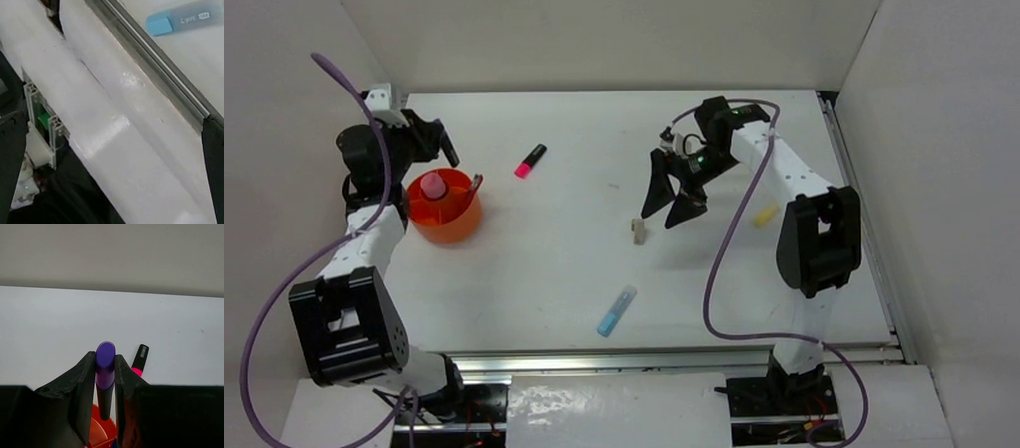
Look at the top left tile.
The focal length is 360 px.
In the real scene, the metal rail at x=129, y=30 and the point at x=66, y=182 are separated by 826 millimeters, point to point.
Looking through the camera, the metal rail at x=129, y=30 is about 431 millimeters away.
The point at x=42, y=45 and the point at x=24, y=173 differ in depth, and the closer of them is the point at x=42, y=45.
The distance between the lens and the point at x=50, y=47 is 714 millimeters.
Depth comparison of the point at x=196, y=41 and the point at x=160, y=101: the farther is the point at x=160, y=101.
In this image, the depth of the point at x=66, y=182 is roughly 1176 millimeters.
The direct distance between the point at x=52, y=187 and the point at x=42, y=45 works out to 613 millimeters.
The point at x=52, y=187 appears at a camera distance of 1223 millimeters.
